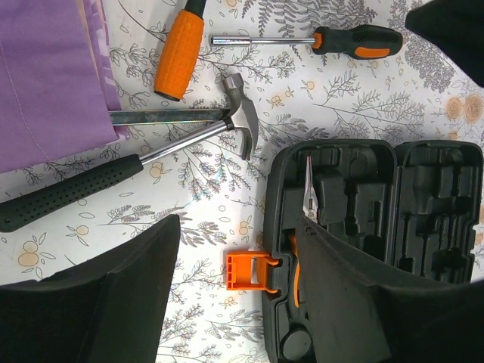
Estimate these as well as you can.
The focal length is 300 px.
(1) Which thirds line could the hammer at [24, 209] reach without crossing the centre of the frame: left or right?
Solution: left
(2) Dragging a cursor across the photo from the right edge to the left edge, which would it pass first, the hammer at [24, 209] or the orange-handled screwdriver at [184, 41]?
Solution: the orange-handled screwdriver
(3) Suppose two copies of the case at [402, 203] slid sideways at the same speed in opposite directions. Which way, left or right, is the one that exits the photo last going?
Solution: left
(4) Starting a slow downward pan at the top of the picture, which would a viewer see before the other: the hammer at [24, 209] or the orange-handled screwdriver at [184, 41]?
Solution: the orange-handled screwdriver
